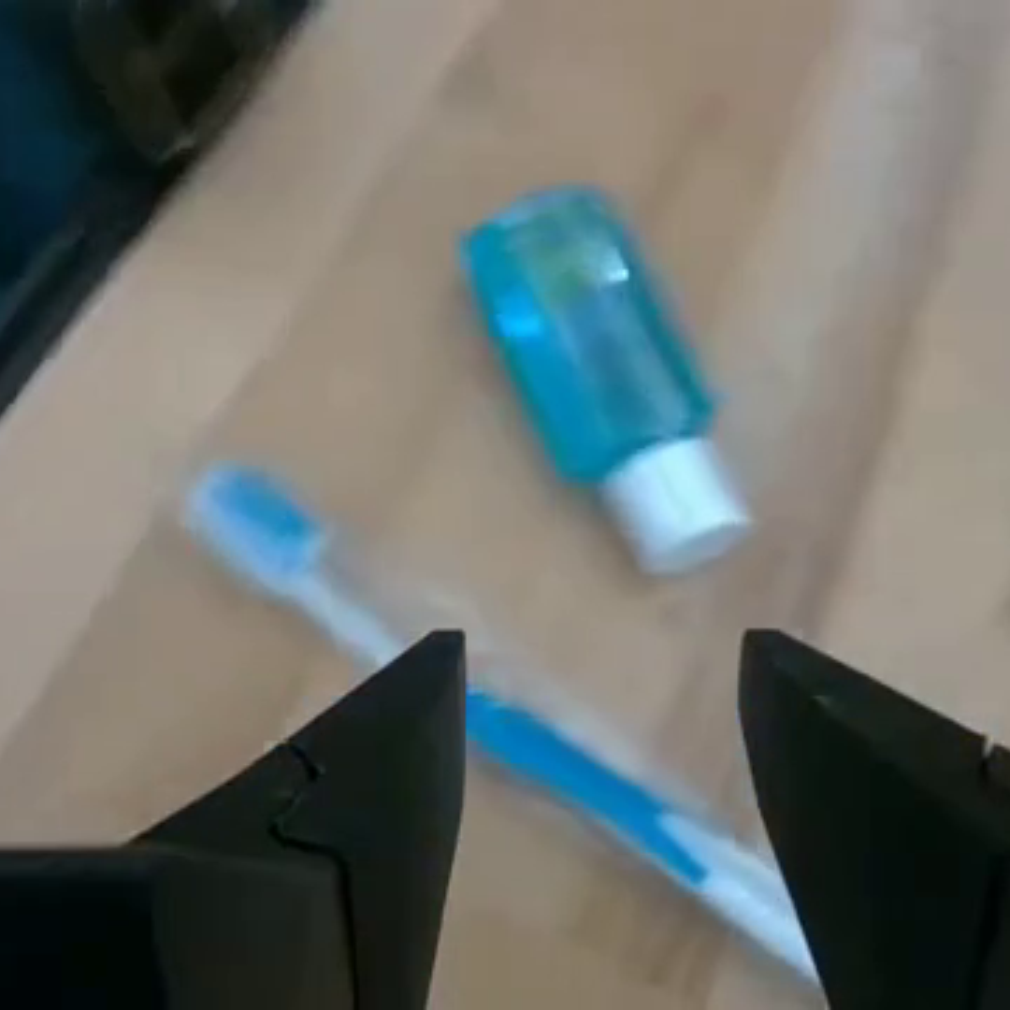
Operator: A horizontal scan of the image sees the toothbrush at (259, 531) before the white cap at (669, 492). At which edge, right or left, does the scan finish?
Robot: right
Operator: To tow the toothbrush at (259, 531) farther from the white cap at (669, 492), which way should the robot drag it, left or right?
Robot: left
